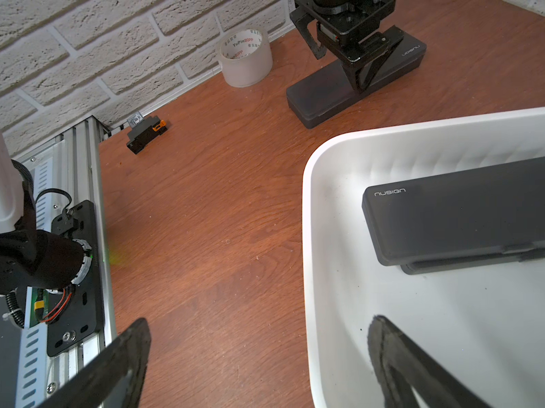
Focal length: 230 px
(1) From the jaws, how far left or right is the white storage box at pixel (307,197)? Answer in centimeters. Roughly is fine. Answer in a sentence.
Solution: In the left-right direction, the white storage box at pixel (307,197) is displaced from the claw by 4 centimeters right.
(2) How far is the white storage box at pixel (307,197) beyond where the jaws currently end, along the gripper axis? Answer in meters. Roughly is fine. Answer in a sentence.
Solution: The white storage box at pixel (307,197) lies ahead of the gripper tips, along the gripper axis, by 0.13 meters.
